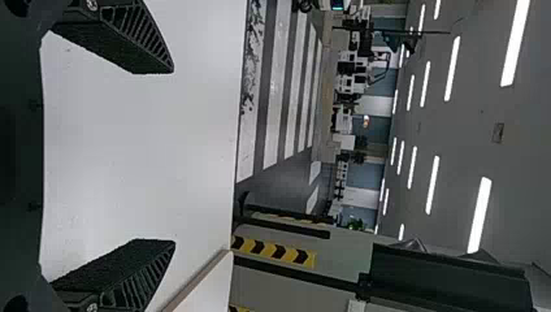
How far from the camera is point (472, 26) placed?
4.917 m

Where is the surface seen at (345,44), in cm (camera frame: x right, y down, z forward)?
(147.3, -249.0, 636.8)

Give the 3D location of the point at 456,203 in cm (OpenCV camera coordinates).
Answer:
(283.8, 78.2, 449.8)

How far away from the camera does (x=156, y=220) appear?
0.404 metres

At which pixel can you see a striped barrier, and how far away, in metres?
(273, 252), 2.366 metres

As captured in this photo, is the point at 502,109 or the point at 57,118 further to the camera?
the point at 502,109

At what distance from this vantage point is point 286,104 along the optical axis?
12.741 feet

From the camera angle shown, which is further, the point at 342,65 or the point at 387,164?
the point at 387,164

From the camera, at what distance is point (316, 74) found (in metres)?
5.859

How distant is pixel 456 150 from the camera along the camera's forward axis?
483.5 centimetres

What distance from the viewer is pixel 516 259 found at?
9.156 ft

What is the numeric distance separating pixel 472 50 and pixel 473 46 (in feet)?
0.206

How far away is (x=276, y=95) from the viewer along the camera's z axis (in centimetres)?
338.4

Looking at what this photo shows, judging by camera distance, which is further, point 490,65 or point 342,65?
point 342,65

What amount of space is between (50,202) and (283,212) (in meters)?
2.549

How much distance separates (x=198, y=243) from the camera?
52.9cm

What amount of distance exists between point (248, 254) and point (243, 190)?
61.3cm

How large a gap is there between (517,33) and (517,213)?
6.976 feet
